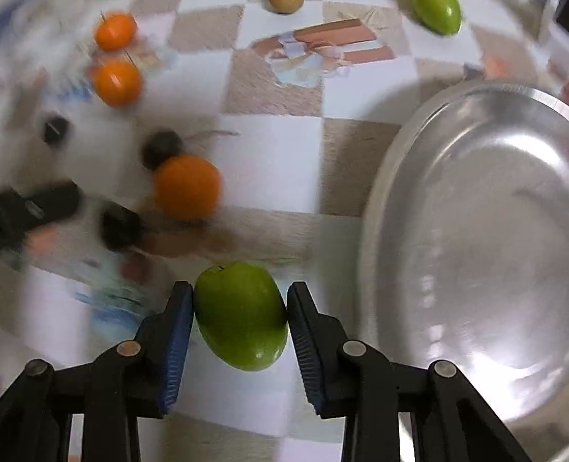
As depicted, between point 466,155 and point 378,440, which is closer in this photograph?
point 378,440

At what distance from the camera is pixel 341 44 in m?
0.195

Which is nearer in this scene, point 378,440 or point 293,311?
point 378,440

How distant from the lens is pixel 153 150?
0.555 feet

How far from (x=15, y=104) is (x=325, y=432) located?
41.0cm

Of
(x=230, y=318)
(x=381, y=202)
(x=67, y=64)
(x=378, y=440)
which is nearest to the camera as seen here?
(x=378, y=440)

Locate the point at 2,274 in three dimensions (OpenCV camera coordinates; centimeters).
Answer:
(-23.1, 4.2, 17.8)

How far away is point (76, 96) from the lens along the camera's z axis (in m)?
0.213

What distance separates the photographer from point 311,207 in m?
0.171

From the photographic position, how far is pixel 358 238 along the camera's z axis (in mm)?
165

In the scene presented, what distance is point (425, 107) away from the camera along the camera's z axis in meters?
0.144

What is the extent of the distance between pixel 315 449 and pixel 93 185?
220mm

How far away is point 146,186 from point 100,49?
0.156 metres

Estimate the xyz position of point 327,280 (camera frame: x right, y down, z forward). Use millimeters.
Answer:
(23, 26, 161)

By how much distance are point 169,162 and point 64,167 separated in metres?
0.116

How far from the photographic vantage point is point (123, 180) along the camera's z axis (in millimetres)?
187

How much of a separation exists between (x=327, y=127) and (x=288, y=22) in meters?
0.104

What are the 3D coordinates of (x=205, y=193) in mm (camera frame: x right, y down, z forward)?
(-40, -19, 154)

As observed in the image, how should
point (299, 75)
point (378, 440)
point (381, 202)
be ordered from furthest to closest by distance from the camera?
point (299, 75) > point (381, 202) > point (378, 440)

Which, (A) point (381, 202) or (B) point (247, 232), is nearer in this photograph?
(A) point (381, 202)

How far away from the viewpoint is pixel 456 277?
0.502 ft

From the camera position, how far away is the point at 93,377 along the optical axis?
0.194 feet
